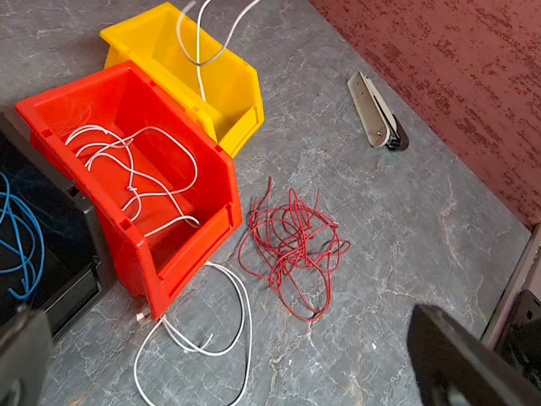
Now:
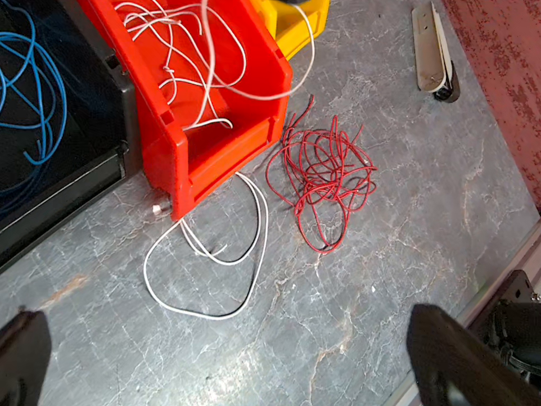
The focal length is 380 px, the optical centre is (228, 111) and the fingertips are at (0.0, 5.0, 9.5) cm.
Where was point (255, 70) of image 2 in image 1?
[203, 168]
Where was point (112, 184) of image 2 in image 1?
[90, 299]
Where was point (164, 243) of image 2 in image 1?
[151, 347]
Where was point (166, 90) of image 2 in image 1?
[133, 206]
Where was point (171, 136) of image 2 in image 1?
[131, 239]
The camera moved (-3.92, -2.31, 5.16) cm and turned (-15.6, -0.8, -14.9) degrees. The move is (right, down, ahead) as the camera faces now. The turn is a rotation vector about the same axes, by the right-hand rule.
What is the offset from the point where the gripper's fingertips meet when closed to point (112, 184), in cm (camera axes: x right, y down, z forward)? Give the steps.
Match in image 1: (90, 299)
Lens distortion: small, but non-square pixels can throw off triangulation
Depth ≈ 23.6 cm
Right of the camera ≈ -7.2 cm
Down from the camera ≈ 4.2 cm
Offset = (right, down, depth) - fingertips = (-7.2, 4.2, 23.6) - (0.0, 5.0, 9.5) = (-7.2, -0.8, 14.1) cm
Between the fingers? no
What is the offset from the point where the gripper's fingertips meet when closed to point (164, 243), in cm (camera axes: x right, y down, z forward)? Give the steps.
Match in image 1: (151, 347)
Lens distortion: small, but non-square pixels can throw off triangulation
Depth ≈ 27.7 cm
Right of the camera ≈ -4.7 cm
Down from the camera ≈ 9.0 cm
Offset = (right, down, depth) - fingertips = (-4.7, 9.0, 27.7) - (0.0, 5.0, 9.5) = (-4.7, 4.0, 18.2) cm
Between the fingers? no
